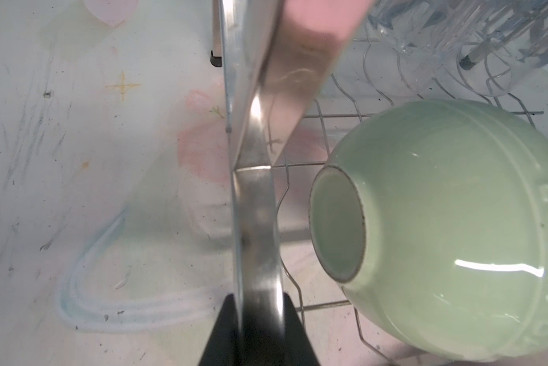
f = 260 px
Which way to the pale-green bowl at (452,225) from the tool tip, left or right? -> right
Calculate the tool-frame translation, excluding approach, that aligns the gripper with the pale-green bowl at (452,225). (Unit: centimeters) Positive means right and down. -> (6.9, -2.5)
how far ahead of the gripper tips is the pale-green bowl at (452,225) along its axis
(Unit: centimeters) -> 0.9
